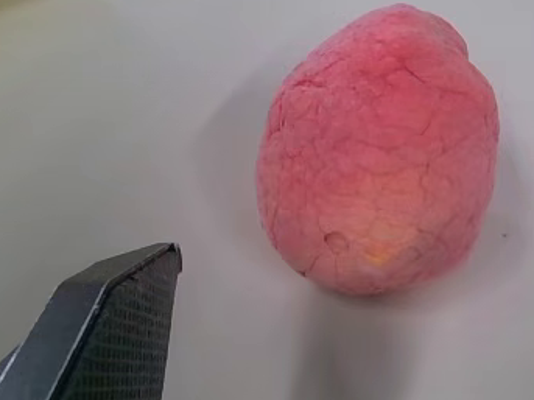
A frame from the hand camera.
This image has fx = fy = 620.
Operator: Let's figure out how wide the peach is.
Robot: That'd be about 0.055 meters.
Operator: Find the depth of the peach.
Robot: I'd say 0.129 meters.
